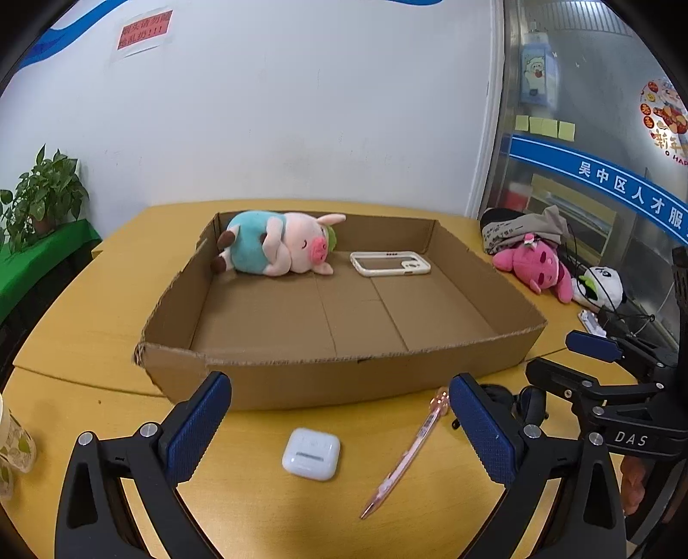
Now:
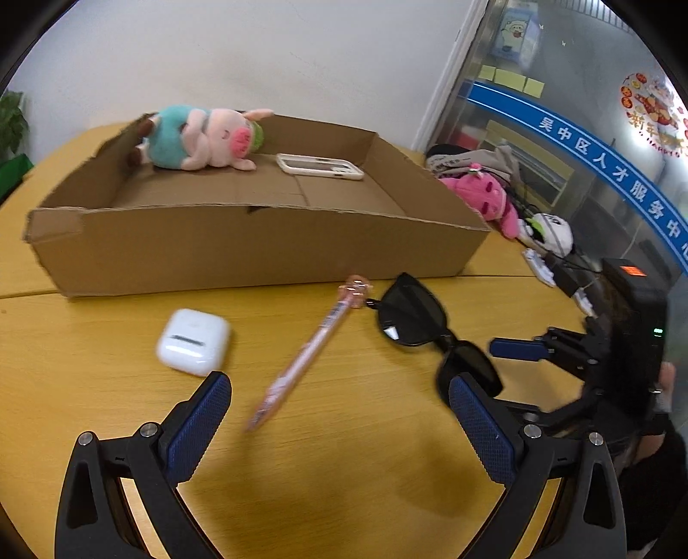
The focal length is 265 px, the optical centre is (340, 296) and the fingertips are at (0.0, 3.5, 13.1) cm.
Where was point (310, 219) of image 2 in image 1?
[404, 361]
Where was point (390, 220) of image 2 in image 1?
[464, 347]
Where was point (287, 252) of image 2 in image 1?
[384, 380]
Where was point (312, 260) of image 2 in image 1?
[403, 382]
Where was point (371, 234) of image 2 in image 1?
[450, 358]
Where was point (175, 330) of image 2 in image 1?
[297, 448]
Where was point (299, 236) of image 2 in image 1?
[394, 370]
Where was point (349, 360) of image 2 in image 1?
[439, 459]
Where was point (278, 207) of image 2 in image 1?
[380, 357]
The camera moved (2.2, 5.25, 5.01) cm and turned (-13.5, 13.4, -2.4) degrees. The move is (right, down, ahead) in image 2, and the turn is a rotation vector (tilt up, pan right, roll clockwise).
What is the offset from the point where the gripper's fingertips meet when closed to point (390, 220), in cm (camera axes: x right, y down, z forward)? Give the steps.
Same point in image 1: (464, 347)
Lens distortion: too large to triangulate
Estimated depth ≈ 19.2 cm
Right of the camera ≈ 3.8 cm
Down from the camera ≈ -5.7 cm
From the fingertips = (right, down, depth) - fingertips = (3.8, -5.7, 19.2) - (0.0, 3.5, 13.1) = (3.8, -9.2, 6.1) cm
Between the fingers? no
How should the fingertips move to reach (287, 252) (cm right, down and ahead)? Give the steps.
Same point in image 1: (384, 380)
Lens distortion: too large to triangulate
Estimated depth ≈ 18.6 cm
Right of the camera = (x - centre x) × depth / focal length = (287 - 340) × 18.6 / 265 = -3.7 cm
Down from the camera = (y - centre y) × depth / focal length = (252 - 296) × 18.6 / 265 = -3.1 cm
From the fingertips = (right, down, depth) - fingertips = (-3.7, -3.1, 18.6) - (0.0, 3.5, 13.1) = (-3.7, -6.6, 5.5) cm
Between the fingers? no
